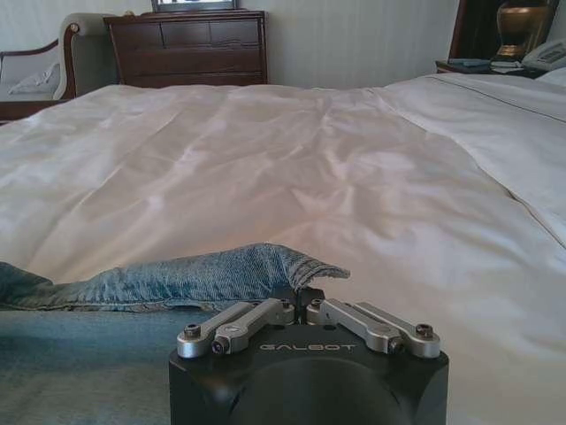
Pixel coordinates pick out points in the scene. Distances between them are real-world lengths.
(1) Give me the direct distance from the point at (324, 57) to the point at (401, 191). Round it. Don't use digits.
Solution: Ten feet
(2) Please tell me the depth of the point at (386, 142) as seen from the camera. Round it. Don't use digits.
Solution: Two feet
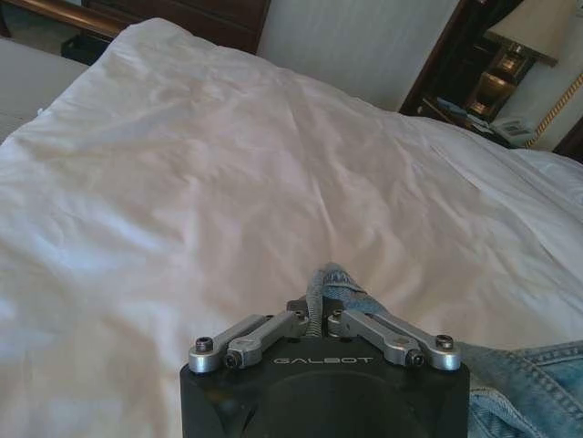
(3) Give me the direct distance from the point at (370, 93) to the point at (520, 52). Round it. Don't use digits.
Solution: Five feet
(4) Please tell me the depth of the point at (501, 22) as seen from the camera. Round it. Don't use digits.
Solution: Seven feet
